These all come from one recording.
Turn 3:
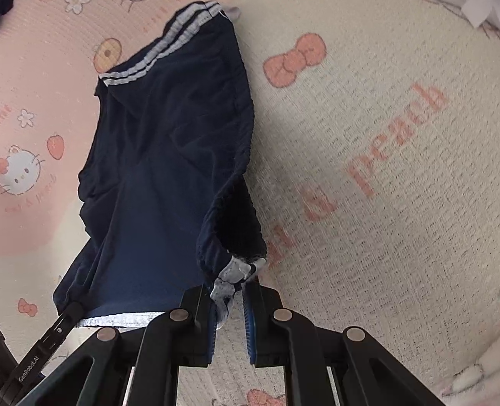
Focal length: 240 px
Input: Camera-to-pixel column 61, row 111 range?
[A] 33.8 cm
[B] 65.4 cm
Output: A
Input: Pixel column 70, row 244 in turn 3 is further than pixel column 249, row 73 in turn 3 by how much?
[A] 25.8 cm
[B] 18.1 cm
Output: B
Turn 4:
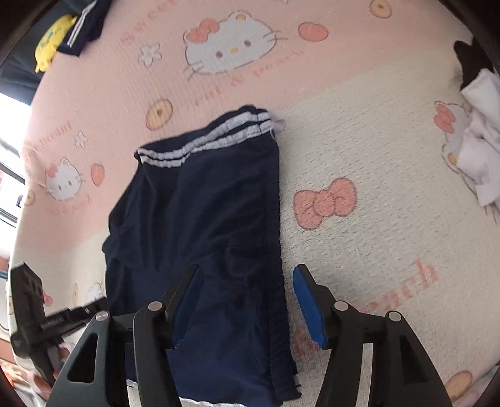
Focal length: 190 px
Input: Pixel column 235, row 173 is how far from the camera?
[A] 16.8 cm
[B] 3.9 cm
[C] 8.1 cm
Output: A
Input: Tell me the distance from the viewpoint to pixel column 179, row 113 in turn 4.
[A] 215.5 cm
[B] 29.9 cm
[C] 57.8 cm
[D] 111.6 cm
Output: B
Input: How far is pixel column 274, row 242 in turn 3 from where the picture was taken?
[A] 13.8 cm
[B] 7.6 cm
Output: A
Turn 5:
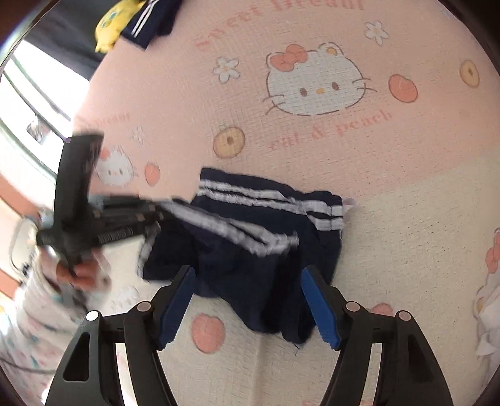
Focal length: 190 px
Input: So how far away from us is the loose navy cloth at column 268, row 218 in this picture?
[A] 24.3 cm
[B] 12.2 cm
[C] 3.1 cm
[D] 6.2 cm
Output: A
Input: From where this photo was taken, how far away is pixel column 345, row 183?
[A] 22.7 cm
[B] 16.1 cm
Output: A
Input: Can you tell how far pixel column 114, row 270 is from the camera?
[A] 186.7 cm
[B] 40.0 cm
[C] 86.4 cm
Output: B
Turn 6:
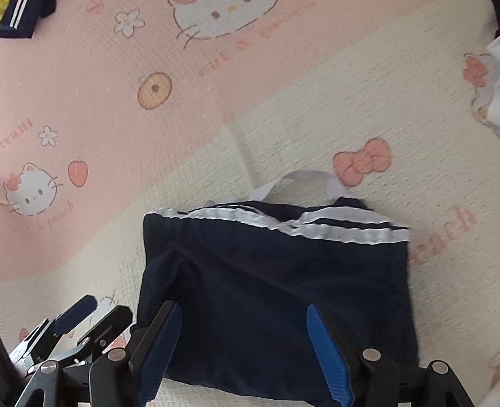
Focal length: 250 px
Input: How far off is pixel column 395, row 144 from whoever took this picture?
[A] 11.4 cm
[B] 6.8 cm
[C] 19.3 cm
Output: C
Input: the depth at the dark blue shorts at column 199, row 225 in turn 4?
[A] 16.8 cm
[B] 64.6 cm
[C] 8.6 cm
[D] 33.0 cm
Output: A
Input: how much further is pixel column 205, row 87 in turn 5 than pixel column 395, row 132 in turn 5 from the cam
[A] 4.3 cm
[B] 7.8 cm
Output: B
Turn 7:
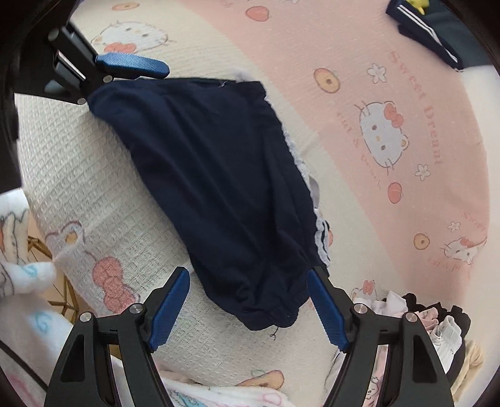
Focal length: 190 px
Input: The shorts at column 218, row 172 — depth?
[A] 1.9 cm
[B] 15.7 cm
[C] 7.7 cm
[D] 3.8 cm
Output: B
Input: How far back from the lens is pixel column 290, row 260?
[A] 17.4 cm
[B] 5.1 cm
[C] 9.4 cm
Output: A
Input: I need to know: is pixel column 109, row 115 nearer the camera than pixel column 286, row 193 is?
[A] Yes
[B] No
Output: A
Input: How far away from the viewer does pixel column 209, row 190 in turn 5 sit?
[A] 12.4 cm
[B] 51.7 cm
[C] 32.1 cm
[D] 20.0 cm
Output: C
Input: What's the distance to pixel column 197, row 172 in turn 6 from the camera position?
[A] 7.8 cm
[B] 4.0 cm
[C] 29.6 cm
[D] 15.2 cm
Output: C
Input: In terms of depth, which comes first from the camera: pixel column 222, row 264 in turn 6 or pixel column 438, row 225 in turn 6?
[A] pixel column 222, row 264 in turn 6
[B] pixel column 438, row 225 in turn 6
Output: B
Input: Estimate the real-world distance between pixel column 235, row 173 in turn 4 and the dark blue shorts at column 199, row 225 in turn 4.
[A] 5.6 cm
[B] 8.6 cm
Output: A
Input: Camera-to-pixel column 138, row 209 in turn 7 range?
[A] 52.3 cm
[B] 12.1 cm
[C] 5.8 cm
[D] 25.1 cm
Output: B
